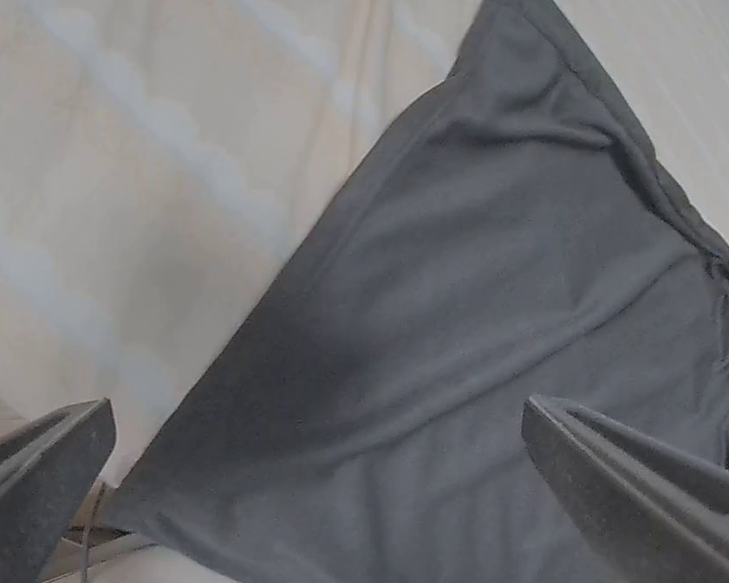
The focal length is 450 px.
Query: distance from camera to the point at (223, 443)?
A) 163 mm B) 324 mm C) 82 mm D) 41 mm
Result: A)
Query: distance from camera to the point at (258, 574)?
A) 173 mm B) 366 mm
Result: A)
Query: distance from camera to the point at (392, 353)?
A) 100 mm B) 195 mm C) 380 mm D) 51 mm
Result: B)
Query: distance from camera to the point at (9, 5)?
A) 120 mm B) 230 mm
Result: A)
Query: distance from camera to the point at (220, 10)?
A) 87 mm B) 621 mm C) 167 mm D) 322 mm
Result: C)
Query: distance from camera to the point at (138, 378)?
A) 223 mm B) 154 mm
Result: B)
